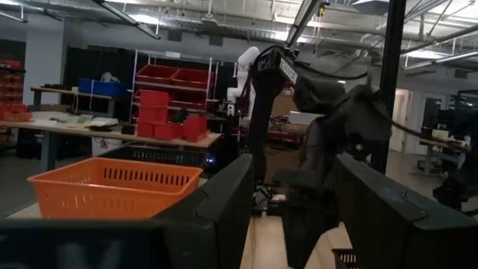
In the wrist camera image, the vertical offset of the orange basket at pixel (103, 187) from the gripper's pointing line is 130 mm down.
Relative to the end effector, the orange basket at pixel (103, 187) falls on the left.
From the viewpoint of this photo, the orange basket at pixel (103, 187) is 324 mm away.
